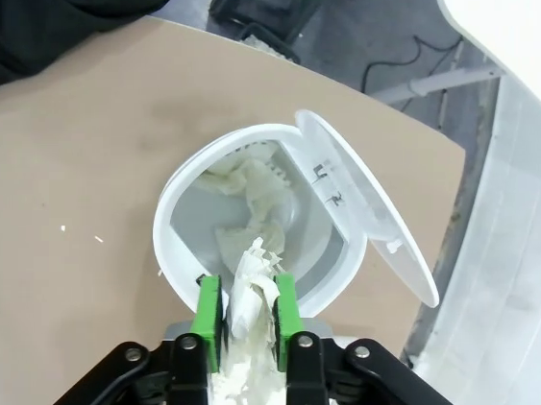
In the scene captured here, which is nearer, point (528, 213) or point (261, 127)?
point (261, 127)

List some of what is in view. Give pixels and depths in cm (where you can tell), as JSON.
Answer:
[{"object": "open white bin", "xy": [169, 231], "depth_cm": 20.5}, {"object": "crumpled white paper wad", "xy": [252, 264]}]

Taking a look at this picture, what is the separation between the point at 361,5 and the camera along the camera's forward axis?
4.185 feet

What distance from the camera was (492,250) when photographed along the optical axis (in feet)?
4.28

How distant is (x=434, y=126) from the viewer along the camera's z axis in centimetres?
143.6

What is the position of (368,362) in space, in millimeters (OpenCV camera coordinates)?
(28, 46, 92)

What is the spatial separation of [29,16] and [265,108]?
0.25 meters

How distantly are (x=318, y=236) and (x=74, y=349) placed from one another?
0.941 feet

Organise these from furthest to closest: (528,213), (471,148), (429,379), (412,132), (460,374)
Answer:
1. (471,148)
2. (429,379)
3. (460,374)
4. (528,213)
5. (412,132)

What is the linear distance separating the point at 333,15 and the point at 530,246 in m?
1.22

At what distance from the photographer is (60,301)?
30.7 cm

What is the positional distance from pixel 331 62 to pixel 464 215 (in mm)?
935

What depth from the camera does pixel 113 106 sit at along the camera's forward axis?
302mm

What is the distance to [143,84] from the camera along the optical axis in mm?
308

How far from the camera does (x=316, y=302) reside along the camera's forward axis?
9.31 inches

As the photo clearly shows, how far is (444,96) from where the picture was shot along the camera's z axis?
1.44 metres

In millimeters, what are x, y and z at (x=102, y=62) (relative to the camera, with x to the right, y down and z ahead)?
(-162, -136, 293)
